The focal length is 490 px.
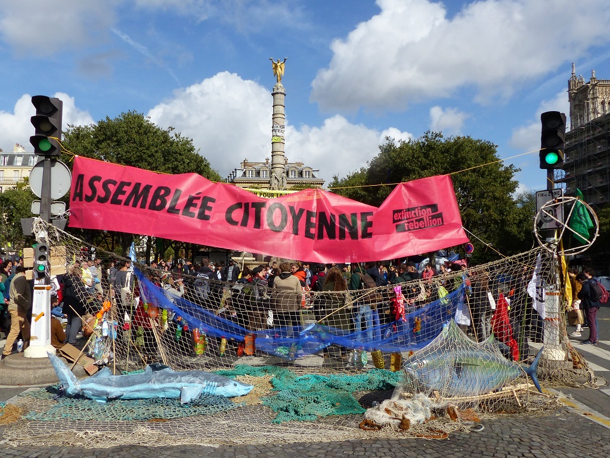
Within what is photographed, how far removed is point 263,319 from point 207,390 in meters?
2.48

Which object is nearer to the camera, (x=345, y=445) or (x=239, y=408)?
(x=345, y=445)

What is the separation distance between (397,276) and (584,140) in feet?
151

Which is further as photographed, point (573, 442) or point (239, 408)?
point (239, 408)

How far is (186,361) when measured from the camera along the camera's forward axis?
25.3 ft

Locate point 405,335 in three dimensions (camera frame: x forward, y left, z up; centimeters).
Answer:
(817, -166, -176)

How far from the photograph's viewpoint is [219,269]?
22.4m

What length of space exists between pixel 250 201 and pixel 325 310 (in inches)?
85.8

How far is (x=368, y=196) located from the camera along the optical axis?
1563 inches

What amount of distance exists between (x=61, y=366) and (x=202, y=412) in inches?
69.5

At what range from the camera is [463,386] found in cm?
570

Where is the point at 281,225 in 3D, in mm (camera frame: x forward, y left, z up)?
(7433, 358, 54)

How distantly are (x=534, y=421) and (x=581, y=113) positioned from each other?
68.5 metres

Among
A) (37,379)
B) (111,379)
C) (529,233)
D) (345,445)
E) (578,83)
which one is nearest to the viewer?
(345,445)

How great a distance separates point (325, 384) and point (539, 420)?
8.85 ft

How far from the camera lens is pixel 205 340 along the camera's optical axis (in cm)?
812

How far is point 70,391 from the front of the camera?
5.67 metres

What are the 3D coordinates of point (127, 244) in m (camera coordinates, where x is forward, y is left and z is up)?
(30.43, 10.89, -0.95)

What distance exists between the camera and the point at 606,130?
150 feet

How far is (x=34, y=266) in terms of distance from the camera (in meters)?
7.27

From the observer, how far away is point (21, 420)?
5.29 meters

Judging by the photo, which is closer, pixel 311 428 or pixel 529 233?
pixel 311 428

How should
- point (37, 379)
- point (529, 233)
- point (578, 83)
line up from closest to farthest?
point (37, 379) → point (529, 233) → point (578, 83)
